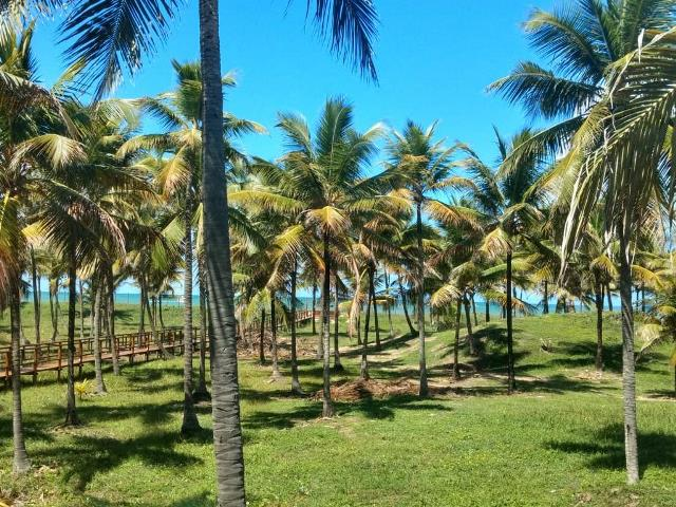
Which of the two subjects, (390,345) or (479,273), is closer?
(479,273)

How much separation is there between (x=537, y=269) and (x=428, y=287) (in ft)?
17.8

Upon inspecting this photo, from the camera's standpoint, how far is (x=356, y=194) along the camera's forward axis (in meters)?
16.5

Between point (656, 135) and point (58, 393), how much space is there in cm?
2082

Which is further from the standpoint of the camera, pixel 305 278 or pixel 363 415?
pixel 305 278

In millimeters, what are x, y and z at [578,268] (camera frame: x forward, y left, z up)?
(26078, -10891, -694)

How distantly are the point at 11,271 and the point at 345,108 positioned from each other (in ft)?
34.1

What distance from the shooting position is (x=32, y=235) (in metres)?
12.2

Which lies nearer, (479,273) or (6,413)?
(6,413)

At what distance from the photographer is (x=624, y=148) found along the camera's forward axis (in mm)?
4418

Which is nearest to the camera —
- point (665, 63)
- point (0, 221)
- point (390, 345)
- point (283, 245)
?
point (665, 63)

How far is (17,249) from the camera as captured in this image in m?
8.78

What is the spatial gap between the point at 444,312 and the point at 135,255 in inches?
605

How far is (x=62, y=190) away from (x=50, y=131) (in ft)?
7.51

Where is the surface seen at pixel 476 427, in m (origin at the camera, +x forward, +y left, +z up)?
(13.92, -3.36, -4.20)

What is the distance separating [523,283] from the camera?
32.1 m

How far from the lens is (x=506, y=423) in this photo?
14156 mm

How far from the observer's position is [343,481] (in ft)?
33.2

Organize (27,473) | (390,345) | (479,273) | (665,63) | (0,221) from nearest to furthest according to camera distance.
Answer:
(665,63)
(0,221)
(27,473)
(479,273)
(390,345)

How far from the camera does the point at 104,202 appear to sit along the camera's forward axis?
17.0 m

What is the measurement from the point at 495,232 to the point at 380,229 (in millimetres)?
6717

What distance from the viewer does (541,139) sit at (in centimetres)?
1080

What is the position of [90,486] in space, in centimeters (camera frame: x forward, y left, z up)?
(1026, 442, -415)
